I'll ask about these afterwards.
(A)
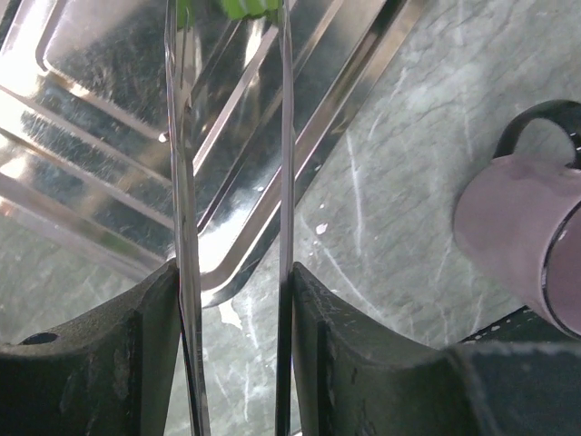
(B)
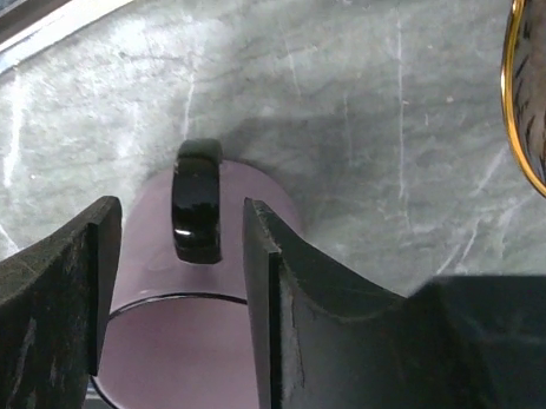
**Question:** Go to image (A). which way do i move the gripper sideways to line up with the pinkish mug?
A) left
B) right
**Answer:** B) right

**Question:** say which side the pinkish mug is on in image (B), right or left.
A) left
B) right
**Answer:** A) left

